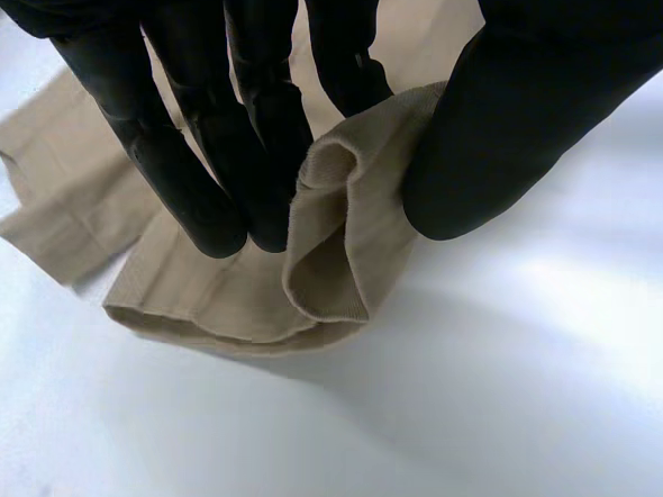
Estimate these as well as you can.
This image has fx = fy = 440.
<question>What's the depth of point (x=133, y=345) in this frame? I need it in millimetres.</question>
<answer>254 millimetres.</answer>
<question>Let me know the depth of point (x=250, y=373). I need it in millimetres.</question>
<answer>220 millimetres.</answer>
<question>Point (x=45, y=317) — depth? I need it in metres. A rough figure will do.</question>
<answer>0.29 metres.</answer>
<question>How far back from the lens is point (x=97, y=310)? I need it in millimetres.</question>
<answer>275 millimetres.</answer>
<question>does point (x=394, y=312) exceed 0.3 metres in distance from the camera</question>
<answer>No.</answer>
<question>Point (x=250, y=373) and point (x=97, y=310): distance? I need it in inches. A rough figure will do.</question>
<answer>5 inches.</answer>
